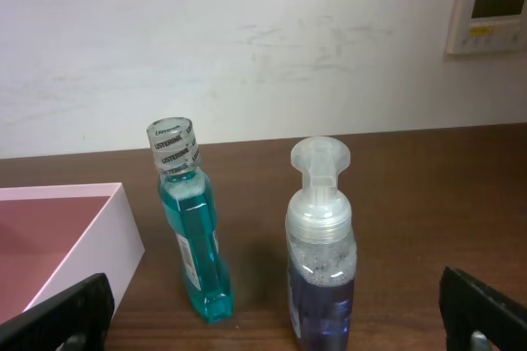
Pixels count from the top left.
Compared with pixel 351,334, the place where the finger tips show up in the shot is higher.
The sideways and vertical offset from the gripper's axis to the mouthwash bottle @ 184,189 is 55 mm left and 29 mm down.
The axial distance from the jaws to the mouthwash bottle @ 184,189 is 121 mm.
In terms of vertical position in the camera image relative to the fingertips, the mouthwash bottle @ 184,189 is further up.
